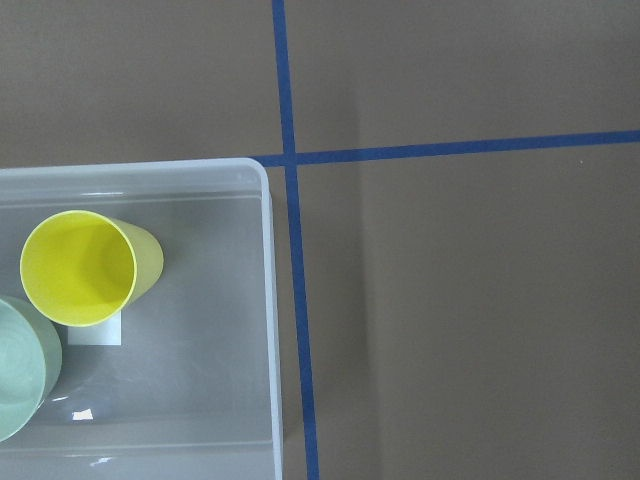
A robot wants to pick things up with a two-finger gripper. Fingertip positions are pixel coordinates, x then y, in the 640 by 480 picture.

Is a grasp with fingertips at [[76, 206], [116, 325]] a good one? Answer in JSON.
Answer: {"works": true}

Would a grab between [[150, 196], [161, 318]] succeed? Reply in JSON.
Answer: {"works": false, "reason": "slips"}

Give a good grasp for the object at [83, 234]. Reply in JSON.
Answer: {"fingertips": [[87, 204], [109, 328]]}

